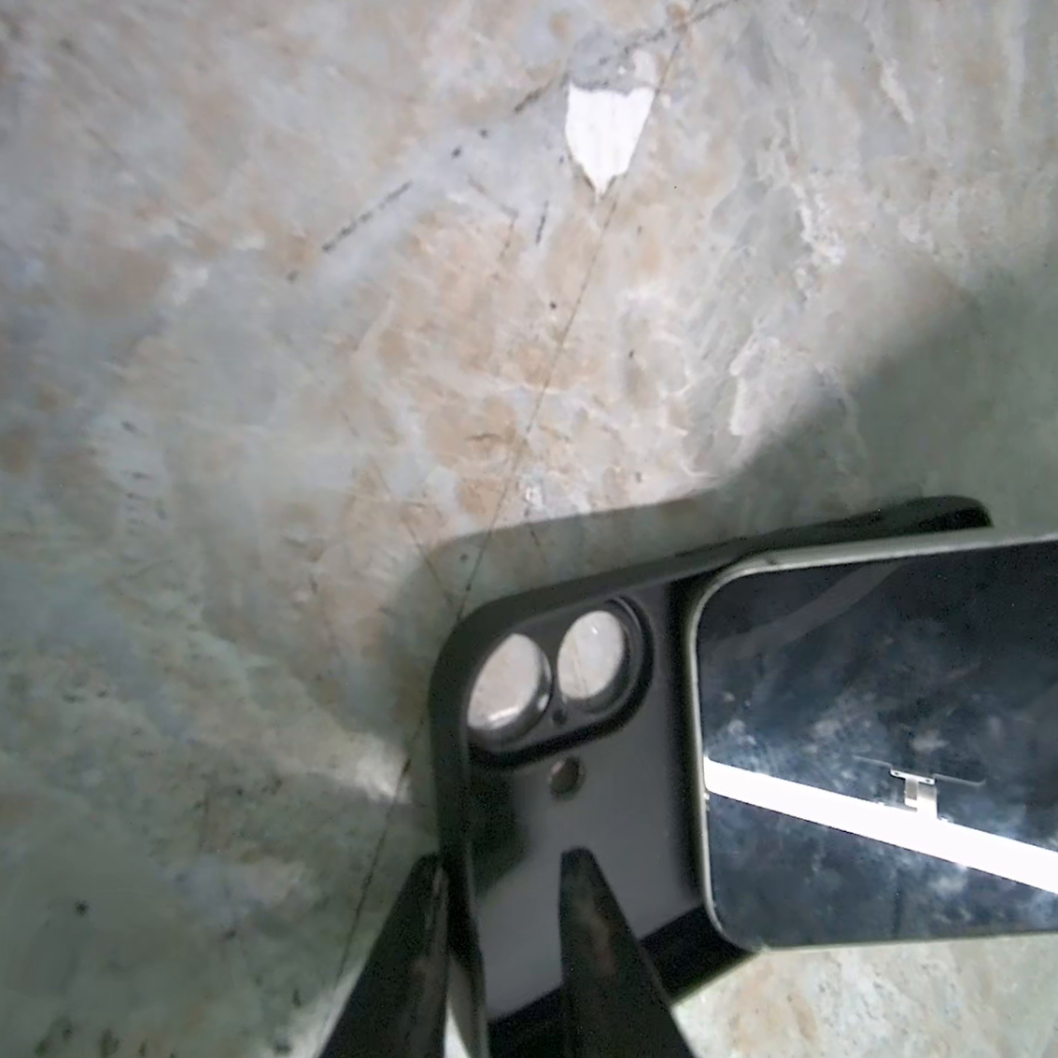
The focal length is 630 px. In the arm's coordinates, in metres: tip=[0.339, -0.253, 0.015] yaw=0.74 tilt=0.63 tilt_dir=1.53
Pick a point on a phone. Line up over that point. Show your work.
Phone: pixel (1024, 721)
Where the gripper would land: (480, 866)
Gap right in the image ≈ 0.089 m
Gap up in the image ≈ 0.017 m
Image right, in the arm's axes = (cos(yaw), sin(yaw)) = (cos(0.74), sin(0.74)) = (0.738, 0.674)
Image up, in the arm's axes = (-sin(yaw), cos(yaw)) = (-0.674, 0.738)
Move = gap right × image right + gap up × image up = 0.089 × (0.738, 0.674) + 0.017 × (-0.674, 0.738) = (0.054, 0.073) m
New position = tip + move = (0.339, -0.253) + (0.054, 0.073) = (0.393, -0.180) m
Length of the move = √(0.054² + 0.073²) = 0.091 m
Lined up to begin with (within 0.02 m)? 0.091 ≥ 0.02, so no
